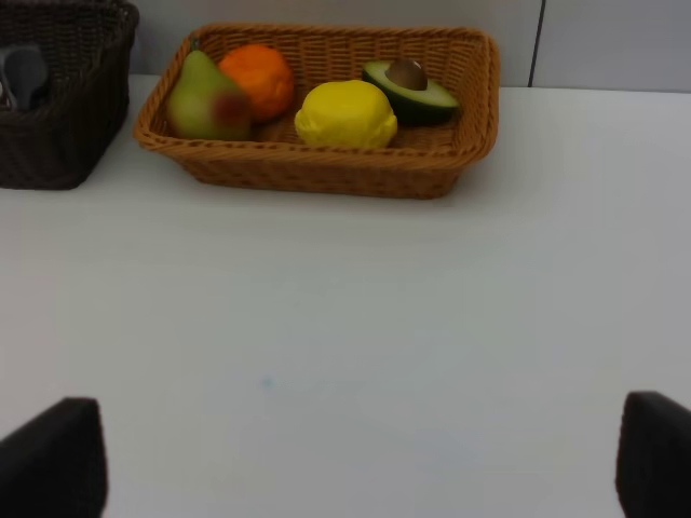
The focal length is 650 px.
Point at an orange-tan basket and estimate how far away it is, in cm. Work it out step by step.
Pixel: (325, 174)
Edges: (144, 106), (498, 115)
Size in the image = sqrt((498 - 144)**2 + (115 - 106)**2) = 354 px
True size ~ 29.4 cm
Distance = focal length * true size / size in the image = 650 * 29.4 / 354 = 54.0 cm
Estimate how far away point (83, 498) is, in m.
0.107
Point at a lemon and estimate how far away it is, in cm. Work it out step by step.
Pixel: (346, 113)
Edges: (296, 114), (394, 114)
Size in the image = 394 - 296 = 98 px
True size ~ 8.3 cm
Distance = focal length * true size / size in the image = 650 * 8.3 / 98 = 55.1 cm
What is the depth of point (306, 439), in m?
0.407
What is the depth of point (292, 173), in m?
0.540
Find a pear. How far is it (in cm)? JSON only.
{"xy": [200, 97], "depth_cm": 53.5}
